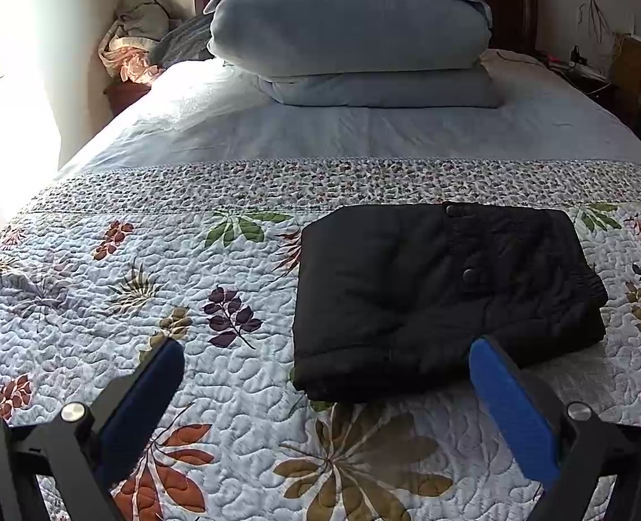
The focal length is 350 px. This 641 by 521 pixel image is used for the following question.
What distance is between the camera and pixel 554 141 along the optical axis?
634 millimetres

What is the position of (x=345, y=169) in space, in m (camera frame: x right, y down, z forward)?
(0.045, -0.166, 0.620)

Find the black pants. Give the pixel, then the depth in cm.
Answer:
(438,291), 32.6 cm

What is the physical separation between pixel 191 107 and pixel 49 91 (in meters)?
0.928

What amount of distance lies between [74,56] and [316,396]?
1790 mm

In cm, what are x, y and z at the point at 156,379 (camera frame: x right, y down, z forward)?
(-5.1, 3.8, 9.6)

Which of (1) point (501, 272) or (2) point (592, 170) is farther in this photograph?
(2) point (592, 170)

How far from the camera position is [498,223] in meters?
0.353

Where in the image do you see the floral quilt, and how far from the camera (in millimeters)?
(223, 438), 277 millimeters

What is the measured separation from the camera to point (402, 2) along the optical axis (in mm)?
633

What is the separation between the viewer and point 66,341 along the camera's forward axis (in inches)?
13.58

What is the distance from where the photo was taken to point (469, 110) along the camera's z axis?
30.60 inches

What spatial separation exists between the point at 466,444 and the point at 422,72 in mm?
795

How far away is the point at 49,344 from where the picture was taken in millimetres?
337

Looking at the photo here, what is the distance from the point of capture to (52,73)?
102.2 cm

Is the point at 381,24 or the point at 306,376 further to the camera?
the point at 381,24

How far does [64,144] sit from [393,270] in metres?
1.615

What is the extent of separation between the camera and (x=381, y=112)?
788 mm

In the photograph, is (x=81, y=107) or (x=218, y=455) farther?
(x=81, y=107)
